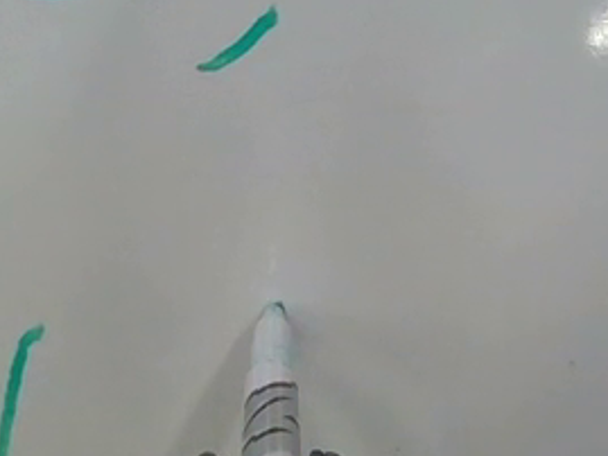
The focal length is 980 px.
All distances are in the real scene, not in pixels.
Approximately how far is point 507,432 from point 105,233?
10.0 cm

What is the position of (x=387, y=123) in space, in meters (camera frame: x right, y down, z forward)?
(0.017, -0.020, 0.199)

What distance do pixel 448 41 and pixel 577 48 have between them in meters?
0.025

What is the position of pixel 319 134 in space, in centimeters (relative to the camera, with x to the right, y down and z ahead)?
(0.3, -1.8, 19.9)

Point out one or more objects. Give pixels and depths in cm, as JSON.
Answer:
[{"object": "marker", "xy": [272, 389], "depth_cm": 17.2}, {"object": "whiteboard", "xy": [520, 132], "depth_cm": 19.9}]

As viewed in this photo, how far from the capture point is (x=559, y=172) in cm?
20.1

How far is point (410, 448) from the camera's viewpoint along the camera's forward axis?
22.1 centimetres

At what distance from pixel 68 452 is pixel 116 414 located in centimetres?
1.6

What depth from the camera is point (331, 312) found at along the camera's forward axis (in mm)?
211

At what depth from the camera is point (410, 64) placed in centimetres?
19.5

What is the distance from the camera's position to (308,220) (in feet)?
0.673

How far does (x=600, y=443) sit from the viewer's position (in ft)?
0.724

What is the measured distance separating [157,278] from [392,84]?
6.4cm

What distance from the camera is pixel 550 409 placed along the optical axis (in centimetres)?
21.8

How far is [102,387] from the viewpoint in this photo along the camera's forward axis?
217 mm
